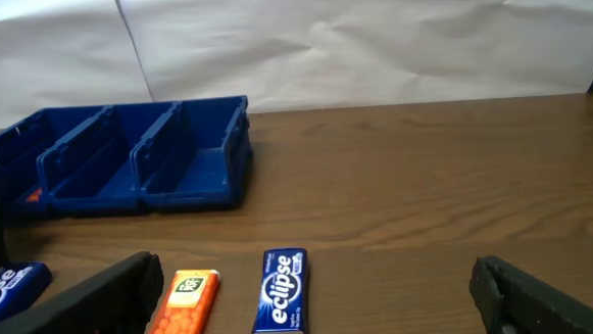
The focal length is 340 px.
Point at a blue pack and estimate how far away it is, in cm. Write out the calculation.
Location: (283, 288)
Edges: (260, 291), (306, 291)
Size in the image = 306 - 260 = 46 px
Actual size: about 3.6 cm
Distance = focal length * actual size / size in the image = 340 * 3.6 / 46 = 26.6 cm
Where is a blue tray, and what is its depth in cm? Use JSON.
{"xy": [138, 160], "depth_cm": 34.6}
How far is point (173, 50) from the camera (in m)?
0.536
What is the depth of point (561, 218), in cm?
34.2
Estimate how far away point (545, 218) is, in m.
0.343
